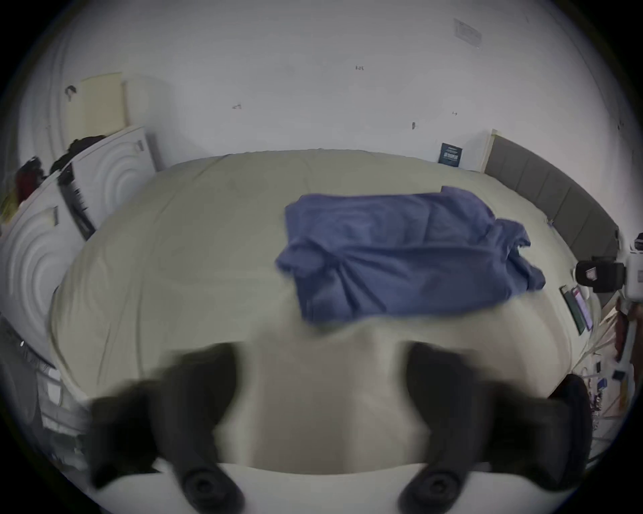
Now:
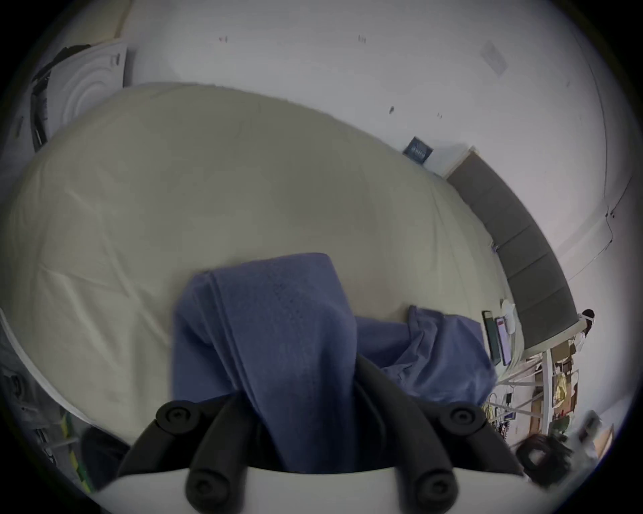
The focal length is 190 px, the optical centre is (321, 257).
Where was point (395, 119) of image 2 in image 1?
[419, 134]
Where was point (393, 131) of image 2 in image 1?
[422, 145]
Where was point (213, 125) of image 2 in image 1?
[294, 191]
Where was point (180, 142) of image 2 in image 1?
[277, 213]
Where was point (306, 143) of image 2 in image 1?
[378, 188]
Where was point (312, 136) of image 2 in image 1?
[376, 178]
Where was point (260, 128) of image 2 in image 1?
[334, 185]
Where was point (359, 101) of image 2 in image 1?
[385, 129]
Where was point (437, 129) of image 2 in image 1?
[457, 127]
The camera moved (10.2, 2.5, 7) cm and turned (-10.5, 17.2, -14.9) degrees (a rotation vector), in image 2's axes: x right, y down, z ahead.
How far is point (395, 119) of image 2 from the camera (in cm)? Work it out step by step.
In image 1: (419, 134)
Lens distortion: too large to triangulate
Depth: about 84.6 cm
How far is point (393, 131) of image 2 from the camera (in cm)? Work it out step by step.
In image 1: (422, 145)
Lens distortion: too large to triangulate
Depth: about 90.6 cm
